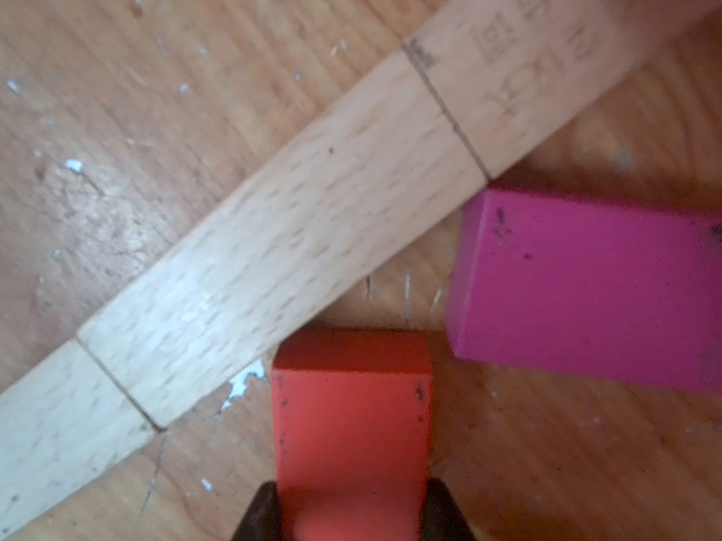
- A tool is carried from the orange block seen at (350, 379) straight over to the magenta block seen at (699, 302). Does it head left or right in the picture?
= right
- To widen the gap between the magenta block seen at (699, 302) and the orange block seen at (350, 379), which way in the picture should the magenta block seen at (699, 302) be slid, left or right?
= right
